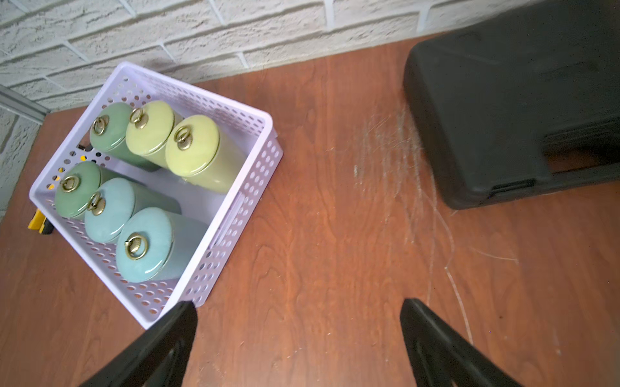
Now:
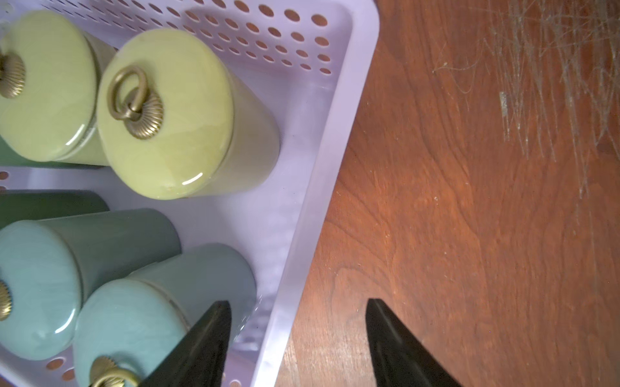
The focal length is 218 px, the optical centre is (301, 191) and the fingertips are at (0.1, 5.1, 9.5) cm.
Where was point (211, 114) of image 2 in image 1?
[209, 146]
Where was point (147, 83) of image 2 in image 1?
[189, 131]
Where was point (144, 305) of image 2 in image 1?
[159, 216]
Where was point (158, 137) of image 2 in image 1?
[187, 151]
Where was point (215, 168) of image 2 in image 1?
[205, 165]
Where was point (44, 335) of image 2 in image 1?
[106, 233]
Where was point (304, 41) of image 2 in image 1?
[258, 127]
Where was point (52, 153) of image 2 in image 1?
[143, 152]
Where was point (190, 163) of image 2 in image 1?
[196, 163]
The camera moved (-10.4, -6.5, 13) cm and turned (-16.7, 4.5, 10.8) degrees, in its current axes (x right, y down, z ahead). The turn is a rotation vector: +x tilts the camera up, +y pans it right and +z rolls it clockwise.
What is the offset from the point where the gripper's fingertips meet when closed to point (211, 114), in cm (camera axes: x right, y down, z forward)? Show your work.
Same point in image 1: (209, 146)
Lens distortion: small
Without the rotation = (209, 146) rotated by (16.7, -4.5, -10.8) degrees = (163, 94)
Parallax in x = 163 - 211 = -48 px
Pixels from centre = 163 - 301 = -138 px
Depth = (focal length * move right - pixels from centre * move ahead) / parallax = (218 * (-10.4) - (-138) * 13) / (-48) = (-2267.2 - (-1794)) / (-48) = -473.2 / (-48) = 9.9 cm
Right of the camera ~ -4.1 cm
Down from the camera ~ -3.3 cm
Offset = (right, down, depth) - fingertips = (-4.1, -3.3, 9.9) - (0.1, 5.1, 9.5) = (-4.2, -8.4, 0.4) cm
Between the fingers? no
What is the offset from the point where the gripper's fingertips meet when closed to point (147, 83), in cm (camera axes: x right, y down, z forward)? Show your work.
Same point in image 1: (189, 131)
Lens distortion: small, but non-square pixels can throw off triangulation
Estimated depth ~ 9.5 cm
Right of the camera ~ -6.7 cm
Down from the camera ~ -4.4 cm
Offset = (right, down, depth) - fingertips = (-6.7, -4.4, 9.5) - (0.1, 5.1, 9.5) = (-6.8, -9.5, 0.0) cm
Between the fingers? no
